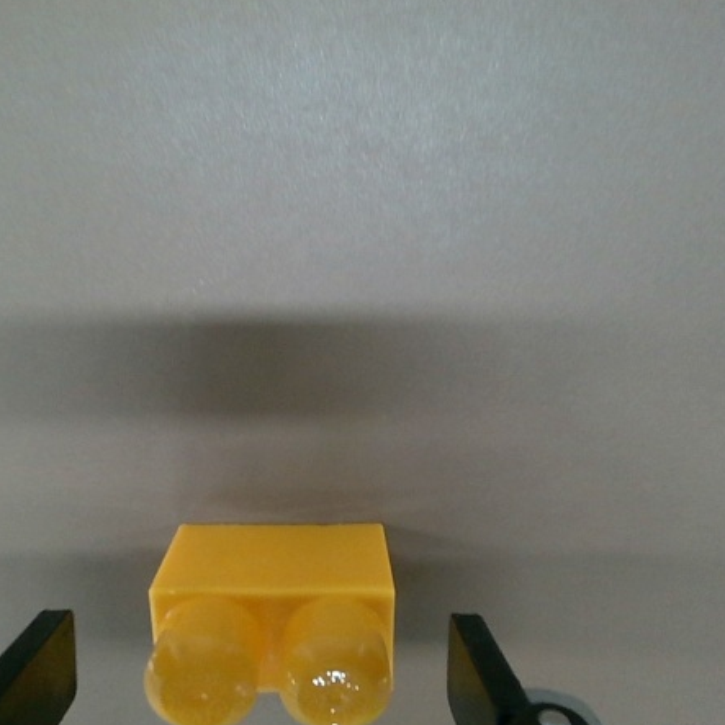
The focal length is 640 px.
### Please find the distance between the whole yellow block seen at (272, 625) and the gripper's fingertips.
0.008 m

